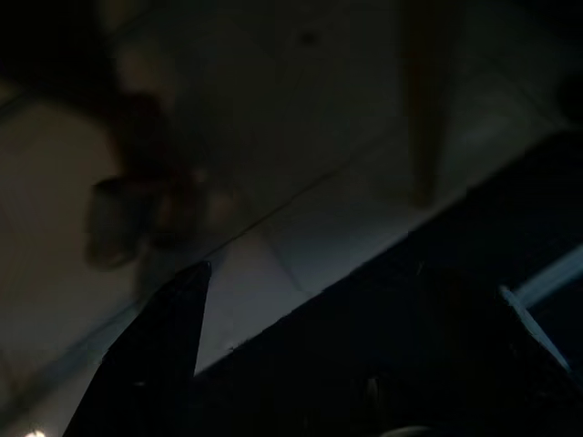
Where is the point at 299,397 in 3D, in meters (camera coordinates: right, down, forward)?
(0.008, 0.297, 0.612)

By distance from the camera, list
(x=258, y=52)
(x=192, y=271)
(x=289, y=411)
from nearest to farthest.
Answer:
(x=192, y=271)
(x=289, y=411)
(x=258, y=52)

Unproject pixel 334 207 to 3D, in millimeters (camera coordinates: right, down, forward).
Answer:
(74, -18, 682)

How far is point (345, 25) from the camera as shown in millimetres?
824

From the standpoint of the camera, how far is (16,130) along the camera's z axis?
0.810m

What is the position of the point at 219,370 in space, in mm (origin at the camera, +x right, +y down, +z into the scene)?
(-125, 260, 629)

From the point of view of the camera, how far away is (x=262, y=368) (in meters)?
0.625

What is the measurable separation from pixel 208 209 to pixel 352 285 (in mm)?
301

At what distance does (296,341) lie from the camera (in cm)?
63.1

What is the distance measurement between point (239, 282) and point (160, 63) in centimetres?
53.2

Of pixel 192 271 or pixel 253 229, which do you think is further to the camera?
pixel 253 229

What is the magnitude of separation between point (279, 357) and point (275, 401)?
0.227 ft

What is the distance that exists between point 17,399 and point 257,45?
2.713ft

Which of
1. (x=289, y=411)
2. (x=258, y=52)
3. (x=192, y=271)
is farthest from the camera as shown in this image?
(x=258, y=52)

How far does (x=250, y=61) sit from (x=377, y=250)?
501 millimetres

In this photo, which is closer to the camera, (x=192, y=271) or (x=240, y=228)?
(x=192, y=271)

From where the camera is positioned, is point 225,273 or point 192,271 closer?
point 192,271

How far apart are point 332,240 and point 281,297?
0.134 metres

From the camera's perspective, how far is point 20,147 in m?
0.803

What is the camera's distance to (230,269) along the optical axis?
667 mm

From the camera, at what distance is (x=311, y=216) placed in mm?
681

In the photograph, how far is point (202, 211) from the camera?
0.704 metres

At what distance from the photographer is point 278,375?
2.039 ft
